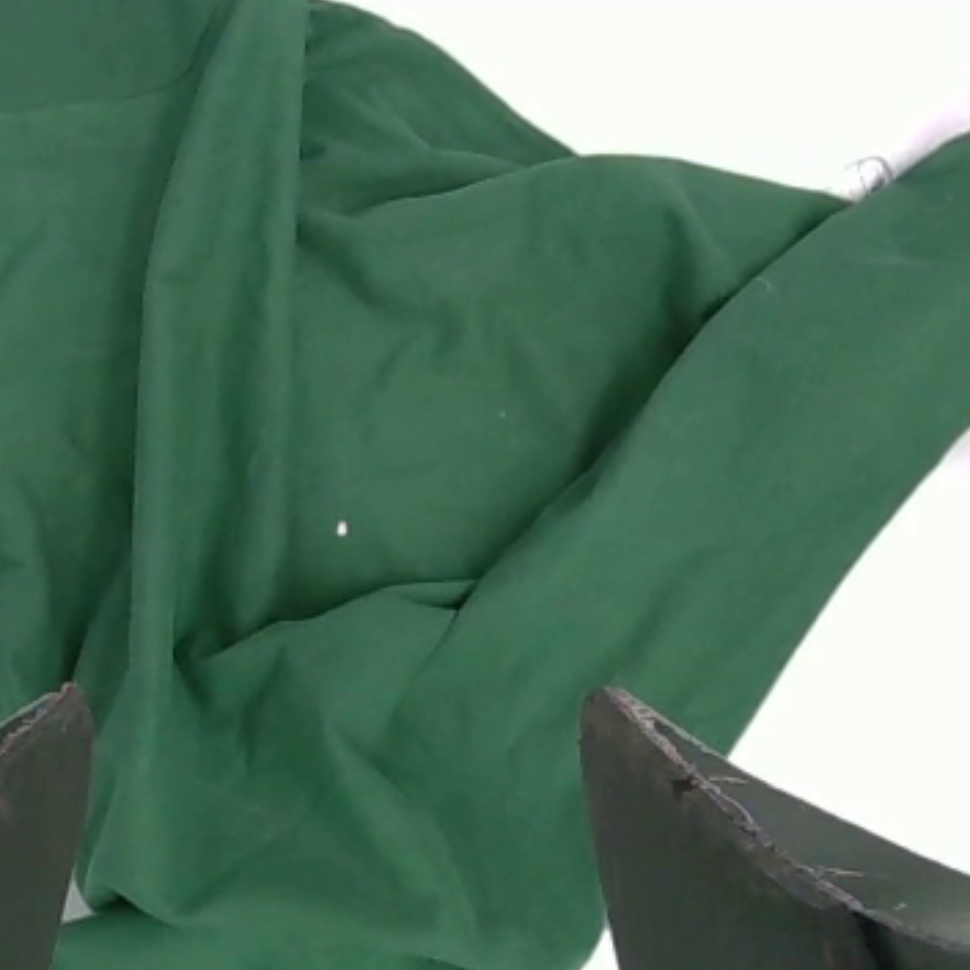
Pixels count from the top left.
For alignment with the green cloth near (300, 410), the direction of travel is left.
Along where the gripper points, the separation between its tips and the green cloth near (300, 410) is 24.0 cm.
